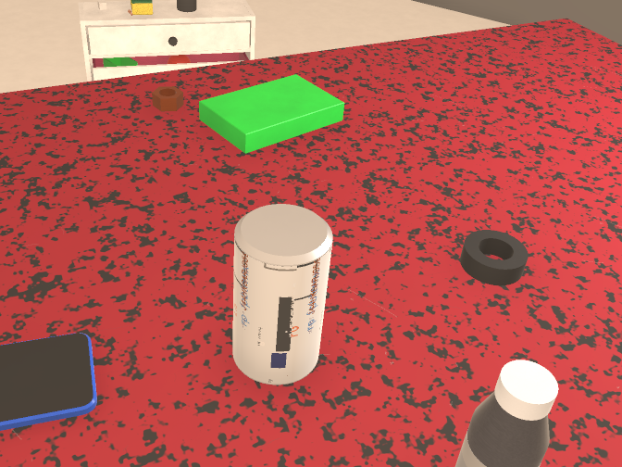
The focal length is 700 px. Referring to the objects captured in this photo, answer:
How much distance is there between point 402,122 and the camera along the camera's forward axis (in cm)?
86.3

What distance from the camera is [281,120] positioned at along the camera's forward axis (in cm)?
79.0

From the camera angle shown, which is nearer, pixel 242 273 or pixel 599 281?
pixel 242 273

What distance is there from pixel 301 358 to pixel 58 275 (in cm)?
23.2

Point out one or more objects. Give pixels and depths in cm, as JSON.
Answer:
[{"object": "box", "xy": [270, 112], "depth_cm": 80.4}, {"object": "nut", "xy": [167, 98], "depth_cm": 82.9}, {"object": "bottle", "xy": [512, 420], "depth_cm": 36.7}]

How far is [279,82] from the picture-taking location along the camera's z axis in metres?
0.868

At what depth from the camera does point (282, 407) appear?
50.1cm

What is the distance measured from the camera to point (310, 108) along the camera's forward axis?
81.9 cm

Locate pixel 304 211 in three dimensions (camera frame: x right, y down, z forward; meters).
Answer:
(-0.004, -0.015, 0.484)

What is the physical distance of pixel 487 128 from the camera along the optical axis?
869 mm

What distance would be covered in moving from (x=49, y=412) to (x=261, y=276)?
0.567 feet

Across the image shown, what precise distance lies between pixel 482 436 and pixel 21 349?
335 mm

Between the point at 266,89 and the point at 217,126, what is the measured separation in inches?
3.54

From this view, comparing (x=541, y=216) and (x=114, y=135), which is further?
(x=114, y=135)

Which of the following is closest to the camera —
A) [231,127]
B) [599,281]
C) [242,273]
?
[242,273]

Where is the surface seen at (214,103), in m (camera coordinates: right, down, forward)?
(-0.112, -0.151, 0.811)

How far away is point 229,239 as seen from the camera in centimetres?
65.1

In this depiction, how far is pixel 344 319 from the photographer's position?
578mm
